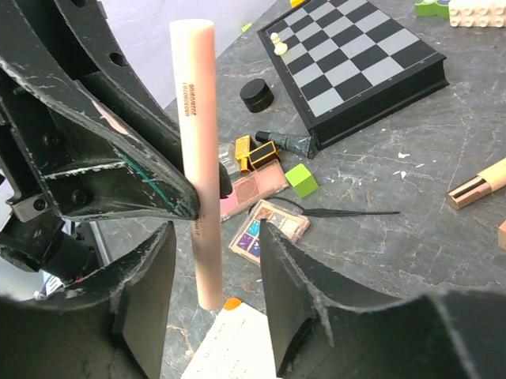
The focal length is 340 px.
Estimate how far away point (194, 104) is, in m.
0.106
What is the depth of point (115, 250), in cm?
53.2
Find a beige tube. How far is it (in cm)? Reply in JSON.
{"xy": [193, 31], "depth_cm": 9.4}
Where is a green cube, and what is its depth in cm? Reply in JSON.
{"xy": [300, 178], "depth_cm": 38.4}
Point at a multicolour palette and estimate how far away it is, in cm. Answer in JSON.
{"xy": [292, 223], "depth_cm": 37.4}
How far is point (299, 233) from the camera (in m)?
0.364
